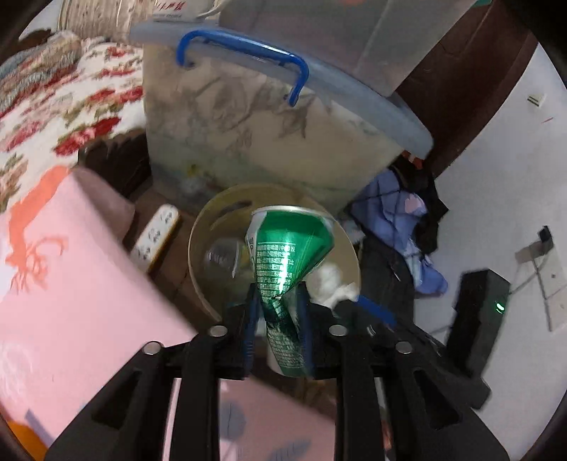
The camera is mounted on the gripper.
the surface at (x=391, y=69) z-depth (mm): 197
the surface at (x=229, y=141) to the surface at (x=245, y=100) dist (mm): 70
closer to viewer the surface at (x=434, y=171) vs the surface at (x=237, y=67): surface at (x=237, y=67)
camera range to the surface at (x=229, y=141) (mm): 278
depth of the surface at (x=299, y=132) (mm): 238
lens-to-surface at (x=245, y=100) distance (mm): 223
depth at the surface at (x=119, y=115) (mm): 367
